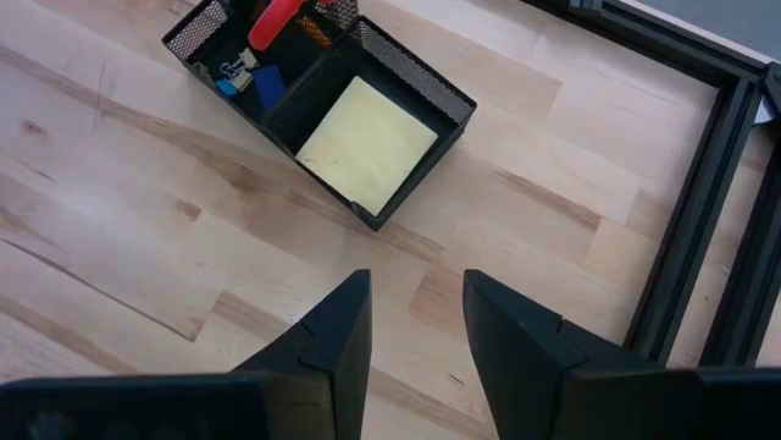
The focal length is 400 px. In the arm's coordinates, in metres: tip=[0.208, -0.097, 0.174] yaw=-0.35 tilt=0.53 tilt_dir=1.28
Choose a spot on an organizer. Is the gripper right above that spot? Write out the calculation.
Organizer: pixel (403, 66)
Going straight down, the gripper lands at: (413, 286)
Offset right in the picture: about -0.006 m
Offset up in the picture: about 0.156 m
Picture right, in the arm's axes = (cos(yaw), sin(yaw)) = (cos(-0.35), sin(-0.35)) = (0.939, -0.343)
Picture up, in the arm's axes = (-sin(yaw), cos(yaw)) = (0.343, 0.939)
Move = offset right * picture right + offset up * picture up = -0.006 * (0.939, -0.343) + 0.156 * (0.343, 0.939) = (0.048, 0.149) m
Goal = tip + move = (0.208, -0.097) + (0.048, 0.149) = (0.256, 0.052) m
Length of the move = sqrt(0.048^2 + 0.149^2) = 0.157 m
Lined up (within 0.02 m)? 0.157 >= 0.02, so no
